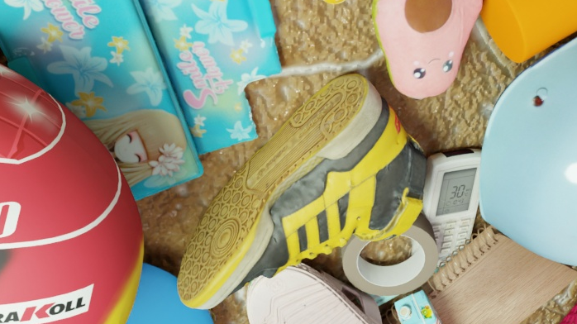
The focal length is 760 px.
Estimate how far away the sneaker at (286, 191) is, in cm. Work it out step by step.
Opposite edges: (186, 306), (388, 103)
Physical size across the line of sight ≈ 24.6 cm
Apparent size = √((388 − 186)² + (306 − 103)²) = 286 px
Distance from the camera = focal length × physical size ÷ apparent size = 760 × 24.6 ÷ 286 = 65.4 cm
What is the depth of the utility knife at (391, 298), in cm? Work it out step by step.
Opposite edges: (373, 299), (438, 270)
Physical size across the line of sight ≈ 7.6 cm
Apparent size = √((438 − 373)² + (299 − 270)²) = 71 px
Distance from the camera = focal length × physical size ÷ apparent size = 760 × 7.6 ÷ 71 = 81.4 cm
